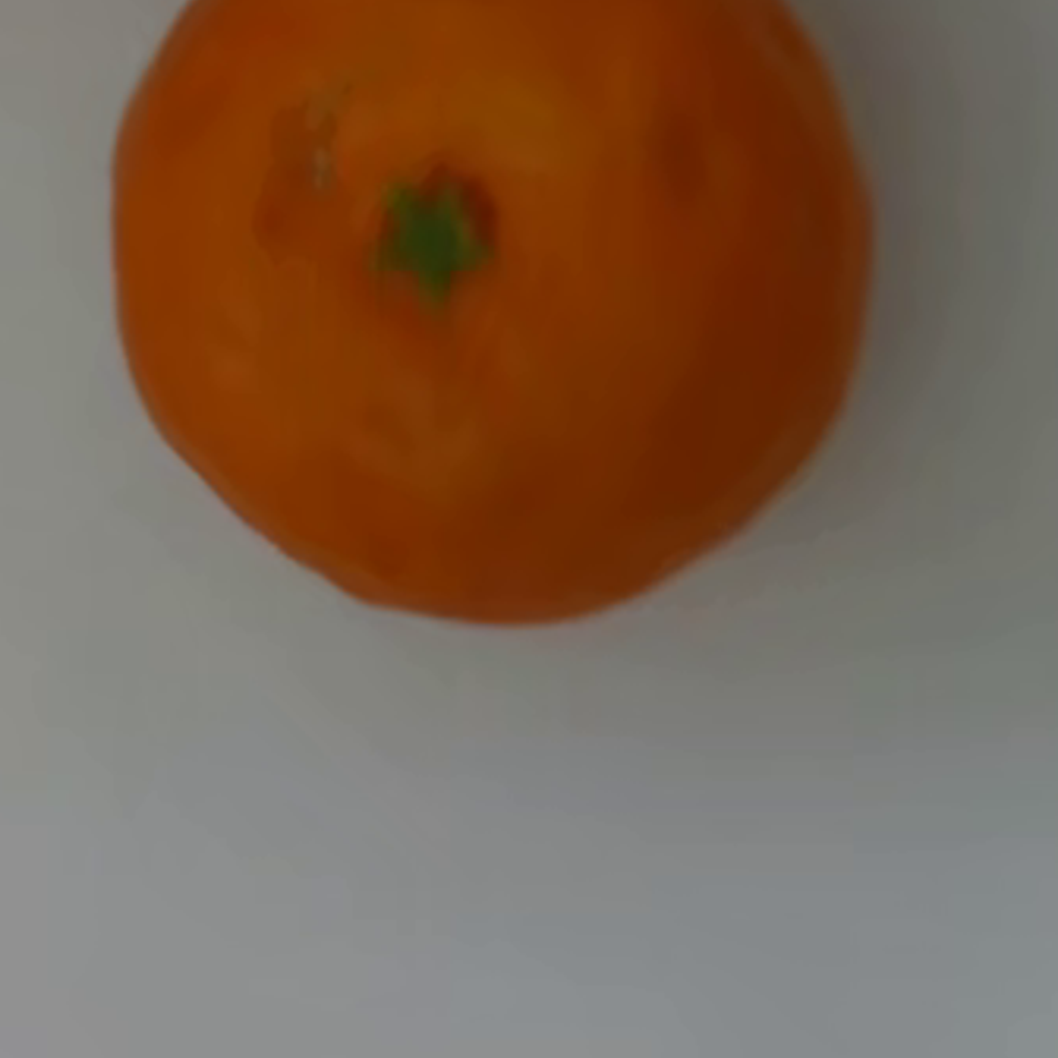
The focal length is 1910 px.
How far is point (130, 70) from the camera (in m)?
0.226
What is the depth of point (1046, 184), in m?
0.223
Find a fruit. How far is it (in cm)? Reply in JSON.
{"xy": [495, 209], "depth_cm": 17.4}
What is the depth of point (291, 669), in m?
0.231
